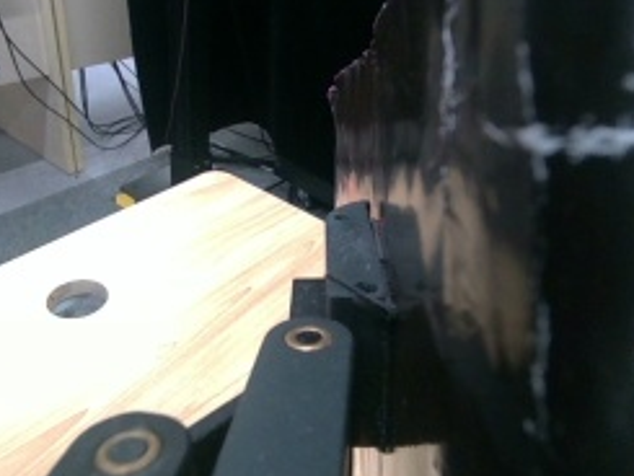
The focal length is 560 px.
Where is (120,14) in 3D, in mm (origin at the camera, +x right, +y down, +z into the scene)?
(-573, -653, 1620)

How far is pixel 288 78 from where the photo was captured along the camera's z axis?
156.1 cm

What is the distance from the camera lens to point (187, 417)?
405 millimetres

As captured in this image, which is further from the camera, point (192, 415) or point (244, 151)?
point (244, 151)

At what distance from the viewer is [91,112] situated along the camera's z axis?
178.8 centimetres

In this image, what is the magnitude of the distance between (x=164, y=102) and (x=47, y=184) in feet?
1.493

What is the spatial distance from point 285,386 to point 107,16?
1766 millimetres

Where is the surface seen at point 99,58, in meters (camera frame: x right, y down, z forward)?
(-0.638, -0.529, 1.637)

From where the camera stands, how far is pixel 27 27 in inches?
56.22

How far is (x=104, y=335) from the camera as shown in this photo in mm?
459

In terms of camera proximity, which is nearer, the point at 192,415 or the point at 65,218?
the point at 192,415

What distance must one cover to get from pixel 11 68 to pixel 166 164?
20.98 inches

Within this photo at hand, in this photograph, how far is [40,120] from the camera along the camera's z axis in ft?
5.605

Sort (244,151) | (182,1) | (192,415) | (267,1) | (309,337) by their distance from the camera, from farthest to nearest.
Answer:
(244,151) → (267,1) → (182,1) → (192,415) → (309,337)

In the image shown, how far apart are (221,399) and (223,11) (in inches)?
49.84

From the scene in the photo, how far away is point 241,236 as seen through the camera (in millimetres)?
585

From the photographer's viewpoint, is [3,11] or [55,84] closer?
[3,11]

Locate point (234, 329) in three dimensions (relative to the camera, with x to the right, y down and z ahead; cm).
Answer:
(-7.0, 7.7, 47.9)

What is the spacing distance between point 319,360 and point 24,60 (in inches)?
65.23

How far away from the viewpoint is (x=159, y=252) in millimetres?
550

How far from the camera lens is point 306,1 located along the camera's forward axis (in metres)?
1.417

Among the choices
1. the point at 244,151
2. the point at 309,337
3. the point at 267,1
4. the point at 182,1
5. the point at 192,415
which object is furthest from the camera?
the point at 244,151

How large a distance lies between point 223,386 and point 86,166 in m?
1.520
